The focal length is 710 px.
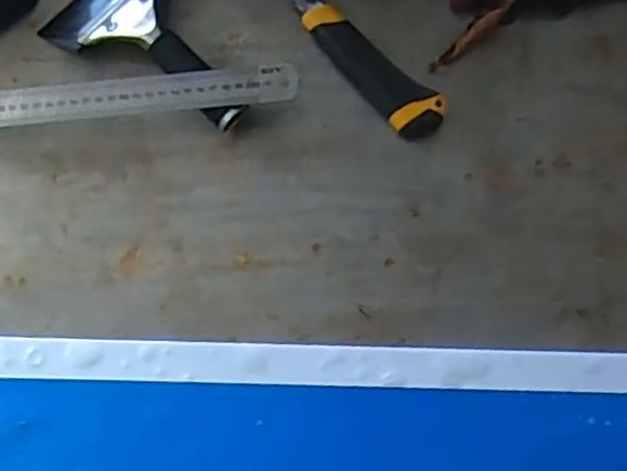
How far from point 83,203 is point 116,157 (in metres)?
0.04

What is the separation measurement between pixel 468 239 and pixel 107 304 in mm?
285

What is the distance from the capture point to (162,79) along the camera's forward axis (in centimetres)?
54.7

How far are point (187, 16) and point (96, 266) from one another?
0.717 feet

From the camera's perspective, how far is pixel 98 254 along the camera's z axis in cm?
56.0

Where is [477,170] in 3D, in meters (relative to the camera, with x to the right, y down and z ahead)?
(0.129, -0.051, 0.566)

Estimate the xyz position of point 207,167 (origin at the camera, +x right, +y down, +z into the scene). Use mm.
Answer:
(-85, -55, 571)

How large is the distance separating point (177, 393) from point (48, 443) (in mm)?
105

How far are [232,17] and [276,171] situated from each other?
13.7 centimetres

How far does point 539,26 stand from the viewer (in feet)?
1.90

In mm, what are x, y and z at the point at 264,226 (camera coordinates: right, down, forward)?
(-39, -7, 564)

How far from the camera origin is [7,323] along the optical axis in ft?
1.81

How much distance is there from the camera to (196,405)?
544 mm

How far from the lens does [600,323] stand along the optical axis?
0.55 m

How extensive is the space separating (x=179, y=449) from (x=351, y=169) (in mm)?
254

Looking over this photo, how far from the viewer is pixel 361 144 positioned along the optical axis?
570 mm

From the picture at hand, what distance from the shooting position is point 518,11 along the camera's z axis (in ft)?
1.88

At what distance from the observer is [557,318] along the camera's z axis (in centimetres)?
54.4
